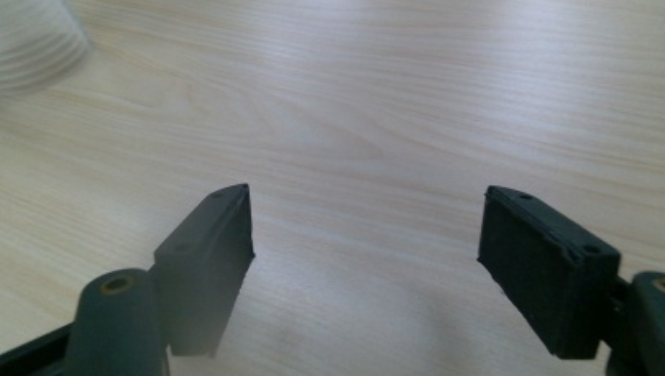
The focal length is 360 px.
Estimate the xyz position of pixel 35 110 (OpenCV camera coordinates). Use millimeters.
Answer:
(-165, -43, 197)

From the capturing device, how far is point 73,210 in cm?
15.6

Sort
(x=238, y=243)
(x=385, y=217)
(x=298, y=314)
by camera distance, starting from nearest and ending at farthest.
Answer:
(x=238, y=243) < (x=298, y=314) < (x=385, y=217)

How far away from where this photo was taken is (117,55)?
22.6cm

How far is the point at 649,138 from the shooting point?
0.167 meters

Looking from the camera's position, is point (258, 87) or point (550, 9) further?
point (550, 9)

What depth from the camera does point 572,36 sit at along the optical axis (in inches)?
8.57

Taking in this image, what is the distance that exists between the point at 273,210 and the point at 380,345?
0.222 feet

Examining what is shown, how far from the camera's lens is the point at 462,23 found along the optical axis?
0.231m

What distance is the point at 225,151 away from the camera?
0.173 metres

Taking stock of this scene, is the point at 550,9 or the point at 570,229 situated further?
the point at 550,9

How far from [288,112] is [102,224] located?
100 millimetres

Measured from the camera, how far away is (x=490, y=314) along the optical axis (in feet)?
0.404

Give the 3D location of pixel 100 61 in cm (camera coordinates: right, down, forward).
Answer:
(-14.6, -8.0, 22.3)

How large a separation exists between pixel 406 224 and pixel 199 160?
0.332ft

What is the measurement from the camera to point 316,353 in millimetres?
118

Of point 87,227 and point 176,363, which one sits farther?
point 87,227

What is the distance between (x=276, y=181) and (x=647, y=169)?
0.541 ft

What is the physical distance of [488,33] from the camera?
0.223 meters

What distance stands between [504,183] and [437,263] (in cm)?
5.1

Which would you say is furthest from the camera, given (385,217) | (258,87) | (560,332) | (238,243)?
(258,87)

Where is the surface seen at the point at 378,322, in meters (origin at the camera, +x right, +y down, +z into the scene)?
(0.016, 0.046, 0.123)

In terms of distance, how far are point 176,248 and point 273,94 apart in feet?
0.471
